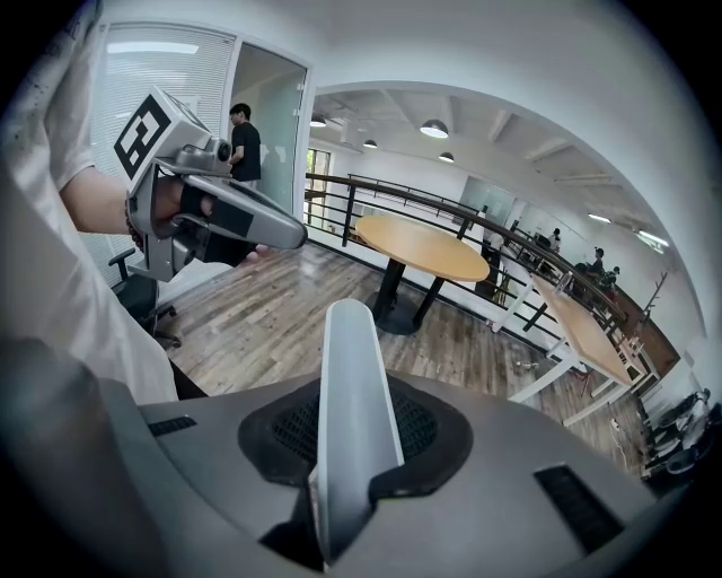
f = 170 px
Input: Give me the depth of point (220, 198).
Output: approx. 10 centimeters
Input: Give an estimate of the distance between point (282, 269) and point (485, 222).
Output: approx. 219 centimeters
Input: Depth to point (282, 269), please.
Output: approx. 185 centimeters
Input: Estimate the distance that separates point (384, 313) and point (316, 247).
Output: approx. 142 centimeters
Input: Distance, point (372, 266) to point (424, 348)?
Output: approx. 119 centimeters
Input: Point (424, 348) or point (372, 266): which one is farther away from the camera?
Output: point (372, 266)
